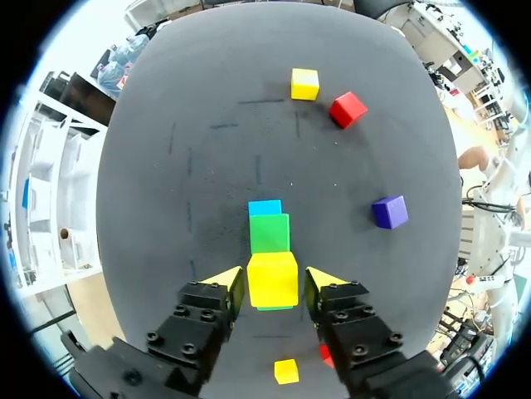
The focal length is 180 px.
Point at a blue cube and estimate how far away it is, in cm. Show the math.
Pixel: (271, 207)
Opposite edges: (248, 209), (281, 206)
Apparent size = √((281 - 248)² + (209 - 206)²) = 33 px
Real size ≈ 3.0 cm
Depth = focal length · real size / apparent size = 180 · 3.0 / 33 = 16.4 cm
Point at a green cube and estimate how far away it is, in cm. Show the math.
Pixel: (270, 229)
Opposite edges: (250, 234), (289, 232)
Apparent size = √((289 - 250)² + (234 - 232)²) = 39 px
Real size ≈ 2.9 cm
Depth = focal length · real size / apparent size = 180 · 2.9 / 39 = 13.4 cm
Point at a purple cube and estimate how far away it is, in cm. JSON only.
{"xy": [390, 209], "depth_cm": 15.7}
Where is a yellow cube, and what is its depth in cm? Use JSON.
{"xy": [271, 270], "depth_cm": 9.9}
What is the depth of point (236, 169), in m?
0.19
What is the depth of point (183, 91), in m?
0.20
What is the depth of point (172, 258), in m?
0.19
